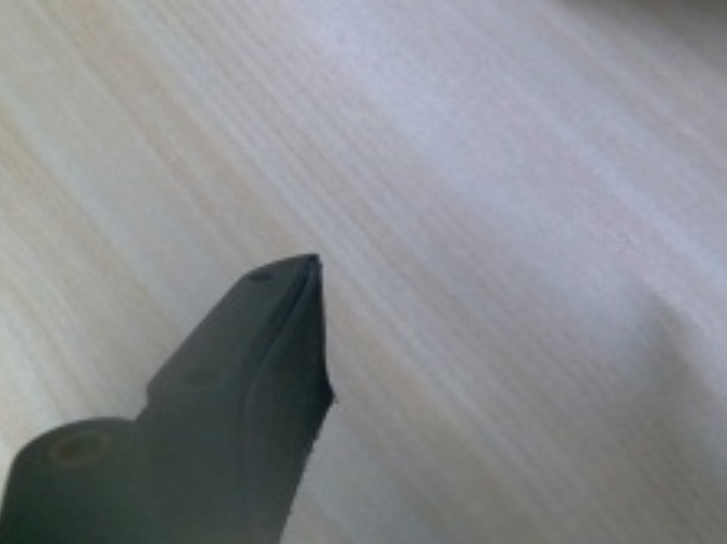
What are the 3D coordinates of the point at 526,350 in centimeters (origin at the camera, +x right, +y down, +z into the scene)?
(3.1, 1.5, 13.0)

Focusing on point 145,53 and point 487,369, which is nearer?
point 487,369

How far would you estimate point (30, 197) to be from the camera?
15.6cm

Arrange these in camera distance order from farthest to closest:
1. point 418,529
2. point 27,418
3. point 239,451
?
point 27,418, point 418,529, point 239,451

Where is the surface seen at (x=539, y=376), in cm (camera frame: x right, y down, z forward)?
(3.3, 1.9, 12.8)

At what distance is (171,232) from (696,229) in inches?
4.04

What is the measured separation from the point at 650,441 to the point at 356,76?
9.1cm

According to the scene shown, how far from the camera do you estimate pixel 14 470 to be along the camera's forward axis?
0.220ft

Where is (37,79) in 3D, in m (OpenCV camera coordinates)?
(-0.068, -0.041, 0.160)

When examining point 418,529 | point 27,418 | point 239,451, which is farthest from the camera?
point 27,418

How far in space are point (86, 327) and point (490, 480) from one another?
0.278 feet

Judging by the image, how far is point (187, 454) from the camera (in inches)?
2.72

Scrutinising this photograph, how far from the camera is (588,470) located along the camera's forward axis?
0.124m

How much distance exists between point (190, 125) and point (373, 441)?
7.4cm

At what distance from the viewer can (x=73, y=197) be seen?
0.154 meters

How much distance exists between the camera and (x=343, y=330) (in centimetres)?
13.8

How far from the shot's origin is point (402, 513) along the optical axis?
13.1cm

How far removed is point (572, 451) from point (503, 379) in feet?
0.059

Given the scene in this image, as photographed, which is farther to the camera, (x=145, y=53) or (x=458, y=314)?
(x=145, y=53)

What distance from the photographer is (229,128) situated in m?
0.149

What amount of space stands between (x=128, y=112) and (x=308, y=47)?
0.130 feet

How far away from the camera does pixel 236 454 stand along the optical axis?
0.070 m
